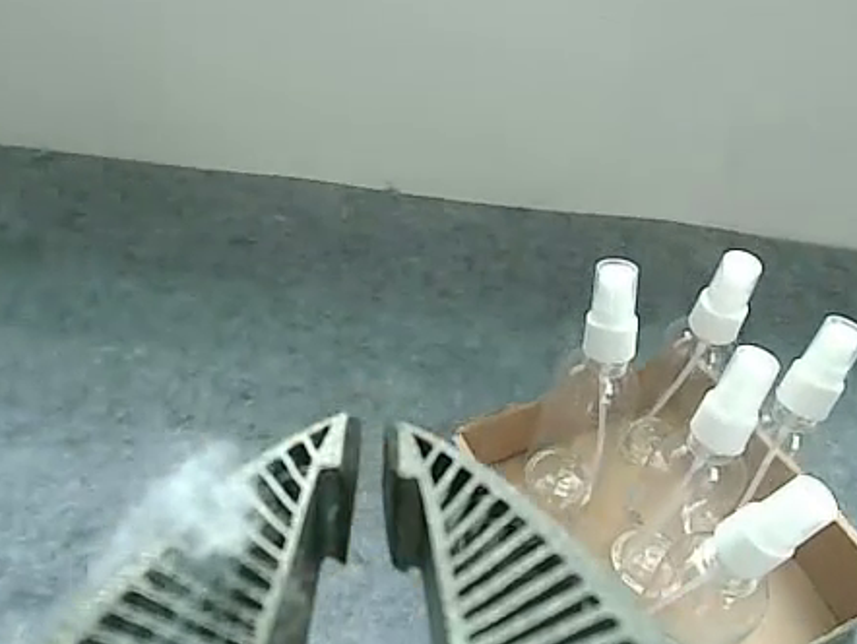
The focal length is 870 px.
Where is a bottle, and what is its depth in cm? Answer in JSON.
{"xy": [588, 408], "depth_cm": 39.4}
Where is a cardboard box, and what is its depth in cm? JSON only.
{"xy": [836, 582], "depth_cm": 41.1}
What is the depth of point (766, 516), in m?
0.297
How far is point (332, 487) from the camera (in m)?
0.114
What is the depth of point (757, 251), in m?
0.596
